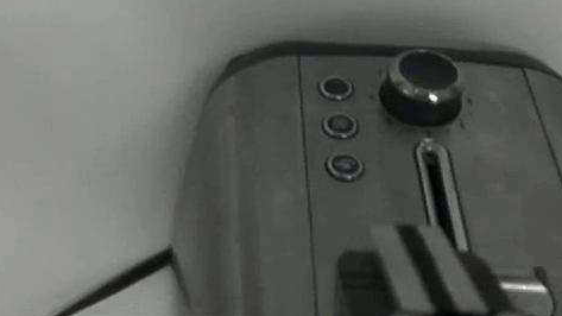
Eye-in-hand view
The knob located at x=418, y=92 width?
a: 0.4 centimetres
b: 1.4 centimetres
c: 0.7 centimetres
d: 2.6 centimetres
d
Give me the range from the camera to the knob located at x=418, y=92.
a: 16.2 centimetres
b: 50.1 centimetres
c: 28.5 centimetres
c
